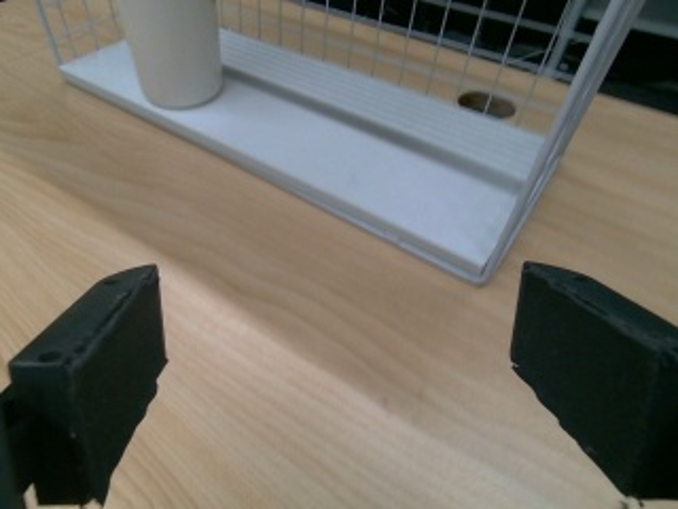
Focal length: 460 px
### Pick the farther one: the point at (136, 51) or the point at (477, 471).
the point at (136, 51)

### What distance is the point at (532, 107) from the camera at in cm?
41.2 centimetres

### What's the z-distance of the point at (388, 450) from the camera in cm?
19.9 centimetres

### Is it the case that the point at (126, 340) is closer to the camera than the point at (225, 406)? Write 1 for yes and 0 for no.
1

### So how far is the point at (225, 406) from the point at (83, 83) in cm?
32.1 centimetres

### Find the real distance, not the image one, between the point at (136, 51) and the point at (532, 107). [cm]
32.6 centimetres

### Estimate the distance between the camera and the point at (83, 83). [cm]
37.5 centimetres

